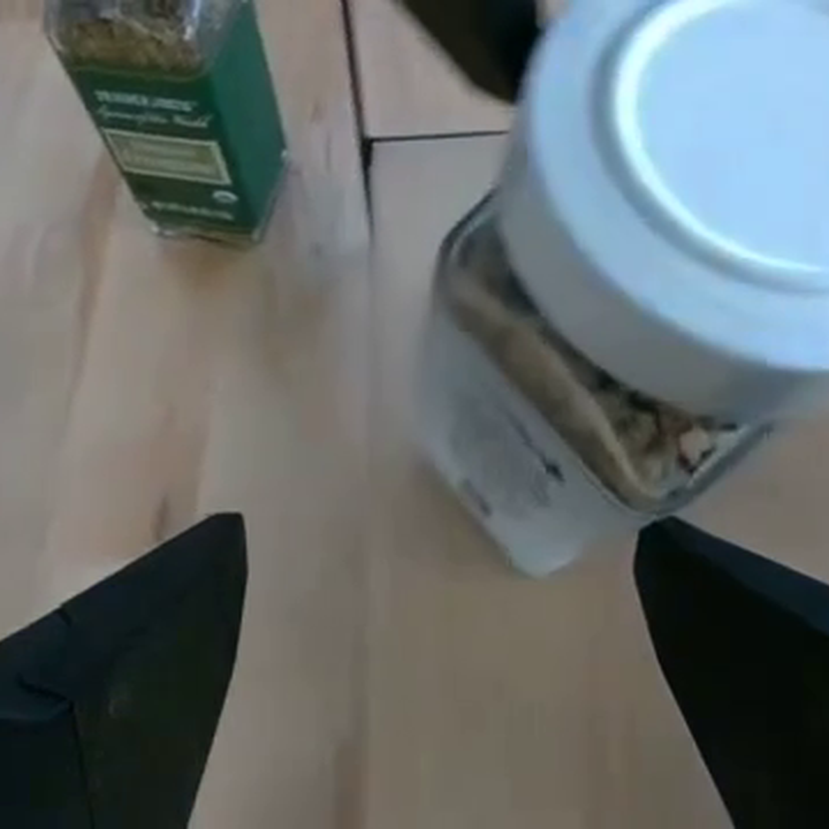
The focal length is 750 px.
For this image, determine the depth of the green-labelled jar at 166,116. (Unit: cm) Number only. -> 20.2
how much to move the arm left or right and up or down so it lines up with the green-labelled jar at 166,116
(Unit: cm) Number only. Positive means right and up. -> (-6.7, 6.1)
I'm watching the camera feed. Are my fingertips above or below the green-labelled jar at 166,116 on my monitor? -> below
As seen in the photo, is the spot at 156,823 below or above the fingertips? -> below
